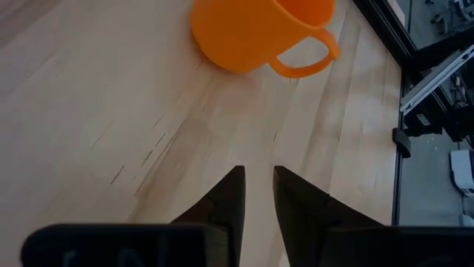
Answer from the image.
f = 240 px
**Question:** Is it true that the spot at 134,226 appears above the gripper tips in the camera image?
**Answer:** no

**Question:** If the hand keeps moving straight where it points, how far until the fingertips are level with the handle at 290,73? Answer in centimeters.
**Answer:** 14.1 centimeters

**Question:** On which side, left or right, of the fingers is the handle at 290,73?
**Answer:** right

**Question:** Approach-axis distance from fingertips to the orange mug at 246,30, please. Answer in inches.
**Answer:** 3.5 inches

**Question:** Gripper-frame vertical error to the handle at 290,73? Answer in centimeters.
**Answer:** up 3.4 centimeters

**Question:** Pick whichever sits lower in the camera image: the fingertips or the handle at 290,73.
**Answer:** the fingertips

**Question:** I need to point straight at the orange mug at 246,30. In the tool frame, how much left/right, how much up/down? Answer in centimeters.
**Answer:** left 0.5 centimeters and up 6.8 centimeters

